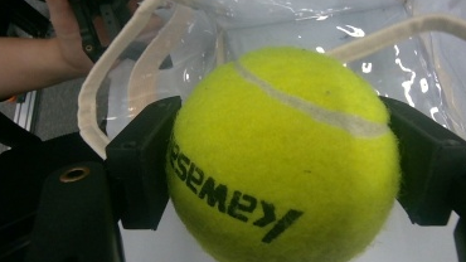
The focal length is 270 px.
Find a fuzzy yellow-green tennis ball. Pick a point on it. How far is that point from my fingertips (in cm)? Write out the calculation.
Where the fingertips would meet: pixel (276, 135), depth: about 11.2 cm
Fuzzy yellow-green tennis ball: pixel (281, 158), depth: about 6.7 cm
Ahead = object depth - fingertip depth = 6.7 - 11.2 = -4.5 cm
Right of the fingertips: about -0.2 cm
Down from the fingertips: about 0.3 cm
Straight-line distance = sqrt(ahead^2 + right^2 + down^2) = sqrt((-4.5)^2 + (-0.2)^2 + 0.3^2) = 4.5 cm
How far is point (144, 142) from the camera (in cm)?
7.2
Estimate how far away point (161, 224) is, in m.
0.290
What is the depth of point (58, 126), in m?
1.181
